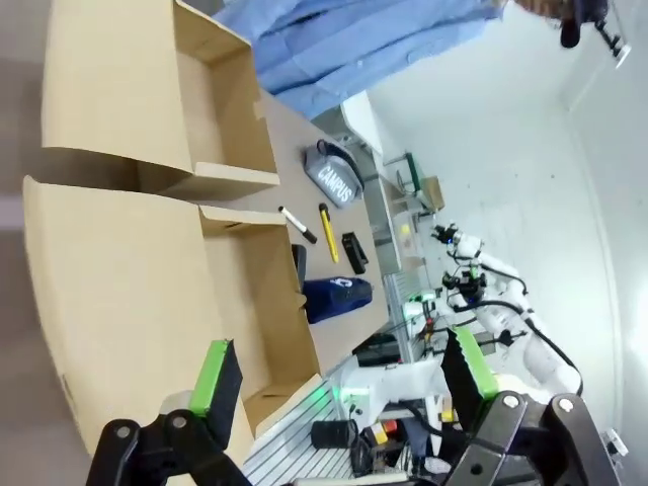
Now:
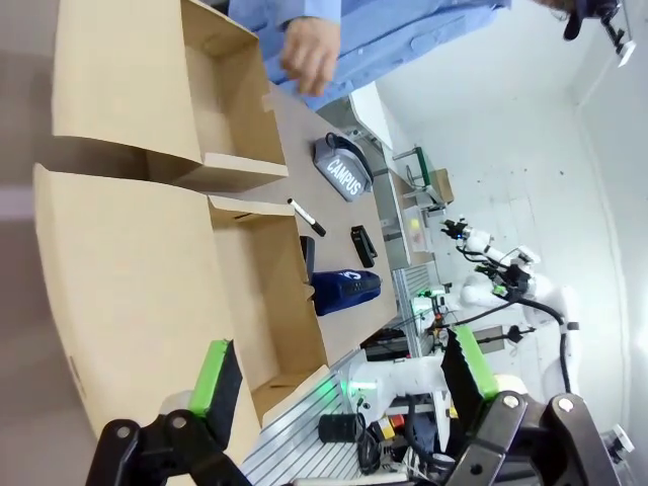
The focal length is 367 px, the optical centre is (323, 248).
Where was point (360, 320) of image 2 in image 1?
[352, 326]
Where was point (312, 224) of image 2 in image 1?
[303, 232]
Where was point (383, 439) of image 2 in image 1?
[375, 445]
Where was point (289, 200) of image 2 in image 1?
[280, 208]
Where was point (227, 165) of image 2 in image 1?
[218, 174]
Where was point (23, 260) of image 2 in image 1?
[14, 271]
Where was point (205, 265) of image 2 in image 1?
[196, 276]
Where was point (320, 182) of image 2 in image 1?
[311, 190]
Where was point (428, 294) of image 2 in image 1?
[419, 298]
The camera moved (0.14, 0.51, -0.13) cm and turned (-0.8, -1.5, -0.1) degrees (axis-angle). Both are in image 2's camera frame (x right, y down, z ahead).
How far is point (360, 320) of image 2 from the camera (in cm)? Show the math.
In image 1: (352, 326)
Lens distortion: small
Without the rotation = (352, 326) rotated by (0.8, 1.5, 0.1) degrees = (361, 321)
Disparity in x = 361 - 360 = 1 px, too small to triangulate
Depth ~ 89.7 cm
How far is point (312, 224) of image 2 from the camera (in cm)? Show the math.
In image 1: (303, 232)
Lens distortion: small
Without the rotation = (303, 232) rotated by (0.8, 1.5, 0.1) degrees = (313, 227)
Disparity in y = 227 - 224 = 3 px, too small to triangulate
Depth ~ 75.2 cm
